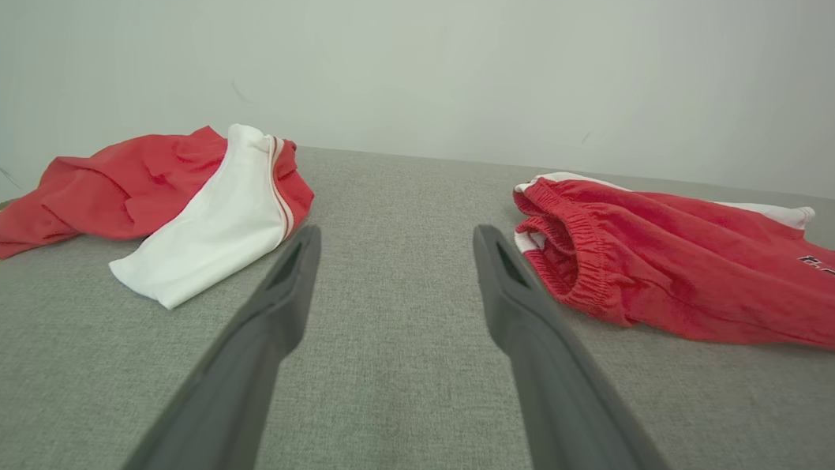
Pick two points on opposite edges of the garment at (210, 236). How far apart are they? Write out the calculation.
Real size ≈ 13.4 cm
Opposite edges: (156, 298), (293, 143)
Size in pixels = √((293 − 156)² + (298 − 143)²) = 207 px
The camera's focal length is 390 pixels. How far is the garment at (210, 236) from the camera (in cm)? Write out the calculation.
Depth = focal length × real size ÷ size in pixels = 390 × 13.4 ÷ 207 = 25.2 cm
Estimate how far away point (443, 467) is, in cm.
16.3
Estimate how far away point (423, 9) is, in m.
0.538
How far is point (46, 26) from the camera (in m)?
0.550
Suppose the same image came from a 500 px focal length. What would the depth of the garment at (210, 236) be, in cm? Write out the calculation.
Depth = focal length × real size ÷ size in pixels = 500 × 13.4 ÷ 207 = 32.4 cm
